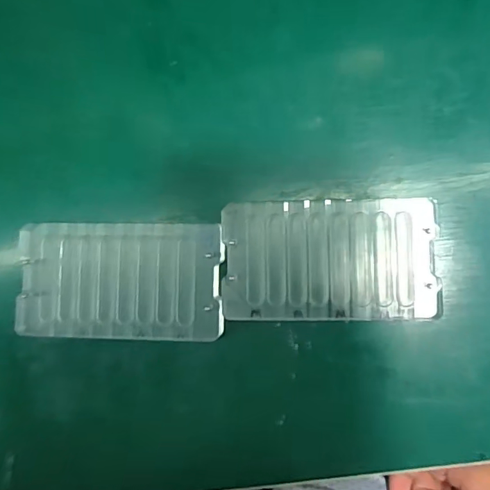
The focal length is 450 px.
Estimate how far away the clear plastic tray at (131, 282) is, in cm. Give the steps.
Edges: (15, 298), (221, 298)
Actual size ~ 12.3 cm
Size in the image = 221 - 15 = 206 px
Depth = focal length * actual size / size in the image = 450 * 12.3 / 206 = 26.9 cm
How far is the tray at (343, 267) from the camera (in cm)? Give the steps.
Edges: (222, 284), (440, 283)
Actual size ~ 12.5 cm
Size in the image = sqrt((440 - 222)**2 + (284 - 283)**2) = 218 px
Depth = focal length * actual size / size in the image = 450 * 12.5 / 218 = 25.8 cm
